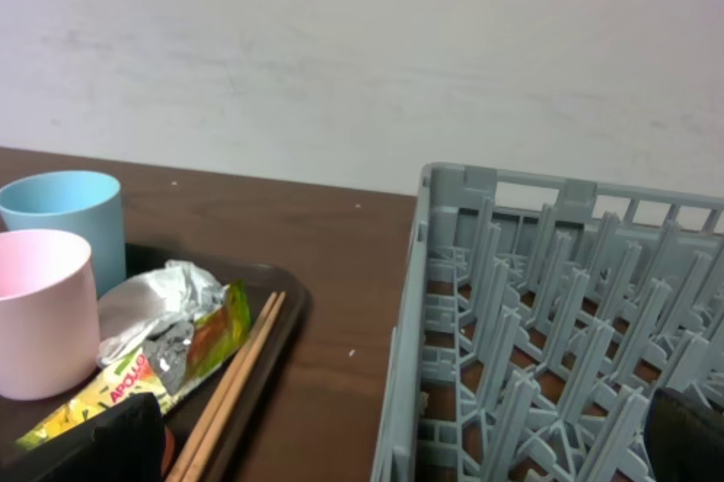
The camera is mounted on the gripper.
lateral correction for the pink cup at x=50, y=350 = left: 196 mm
TCP to the pink cup along tool axis = 139 mm
